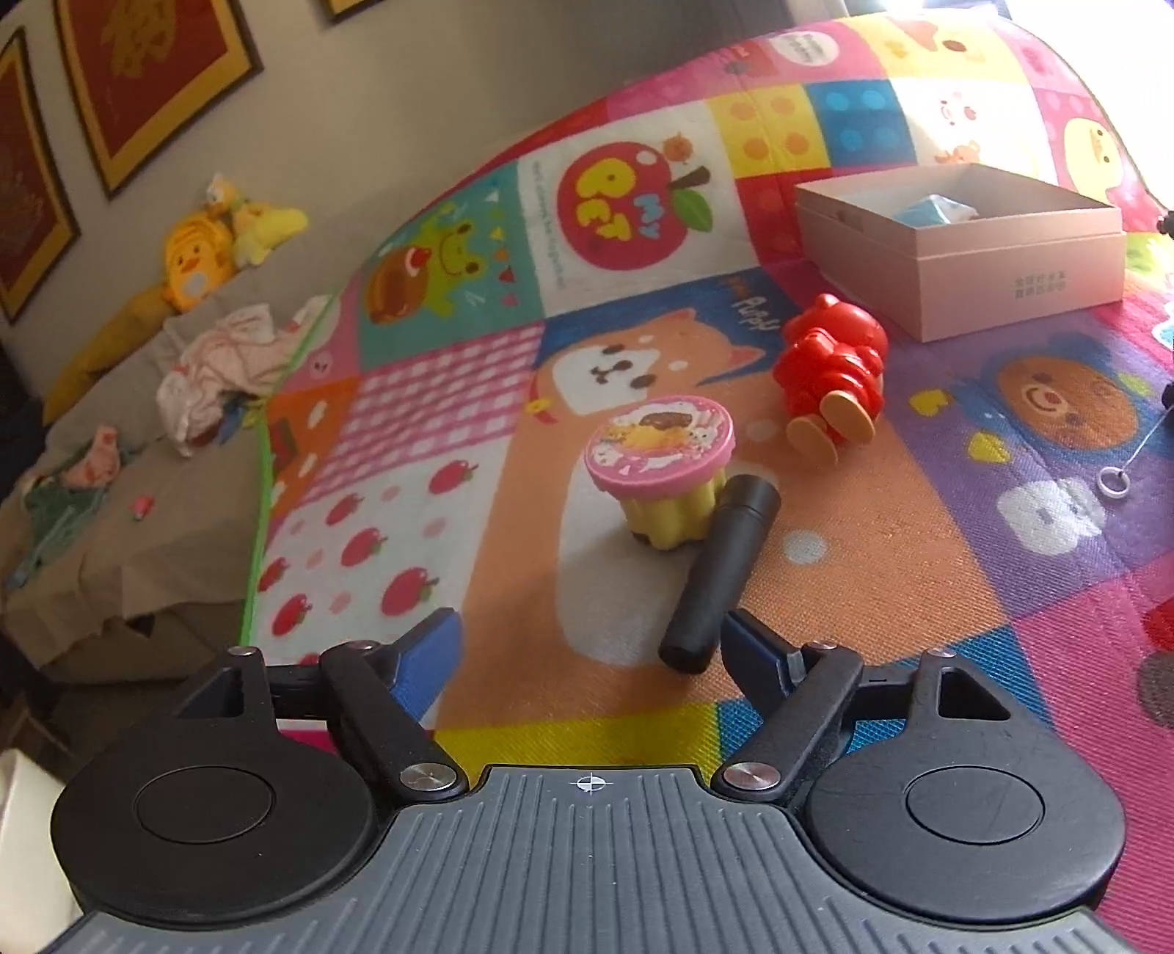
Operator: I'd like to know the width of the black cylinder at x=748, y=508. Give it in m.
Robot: 0.018 m
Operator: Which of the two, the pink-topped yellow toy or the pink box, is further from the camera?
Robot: the pink box
